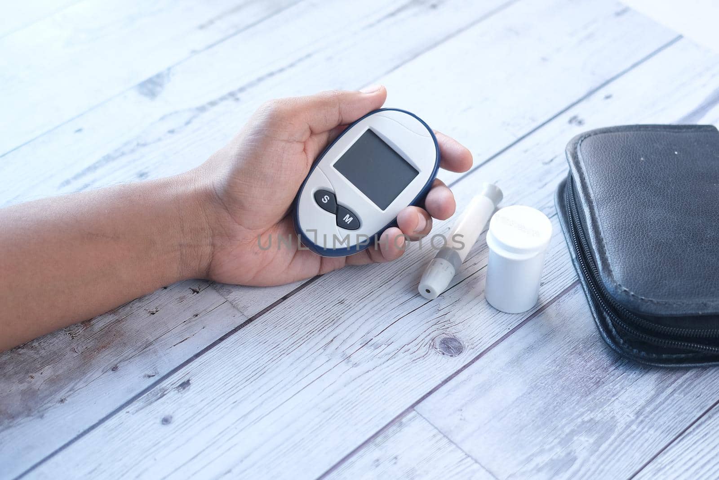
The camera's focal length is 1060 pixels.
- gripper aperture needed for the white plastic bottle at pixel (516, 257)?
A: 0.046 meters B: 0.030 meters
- B: 0.030 meters
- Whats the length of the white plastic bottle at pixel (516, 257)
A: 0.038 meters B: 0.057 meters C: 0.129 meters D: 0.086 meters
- B: 0.057 meters
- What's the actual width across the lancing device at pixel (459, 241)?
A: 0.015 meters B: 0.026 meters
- A: 0.015 meters
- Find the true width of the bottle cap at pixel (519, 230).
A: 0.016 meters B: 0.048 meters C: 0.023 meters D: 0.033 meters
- D: 0.033 meters
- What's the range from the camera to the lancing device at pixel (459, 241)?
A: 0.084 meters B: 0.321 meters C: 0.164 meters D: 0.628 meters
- D: 0.628 meters
